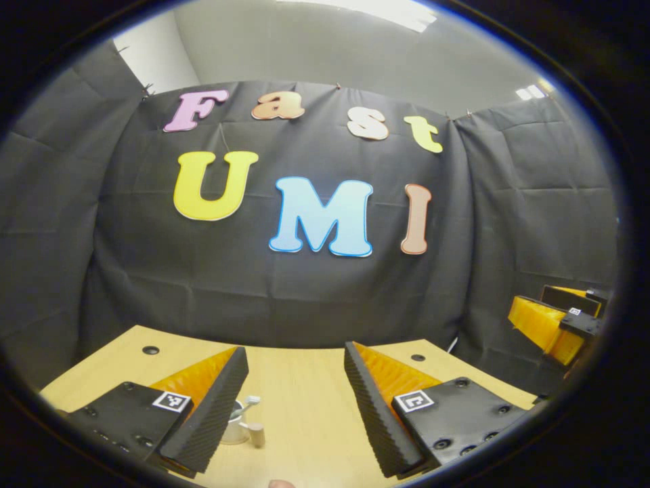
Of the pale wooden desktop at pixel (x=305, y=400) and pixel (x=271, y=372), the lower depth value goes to the pale wooden desktop at pixel (x=305, y=400).
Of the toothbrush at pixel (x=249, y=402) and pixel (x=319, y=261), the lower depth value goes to the toothbrush at pixel (x=249, y=402).
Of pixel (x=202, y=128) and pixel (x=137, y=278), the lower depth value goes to pixel (x=137, y=278).
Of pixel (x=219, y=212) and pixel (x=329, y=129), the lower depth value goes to pixel (x=219, y=212).
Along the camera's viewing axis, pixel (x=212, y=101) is 99.8 centimetres out.
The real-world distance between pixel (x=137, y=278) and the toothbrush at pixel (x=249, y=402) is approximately 76.9 centimetres.
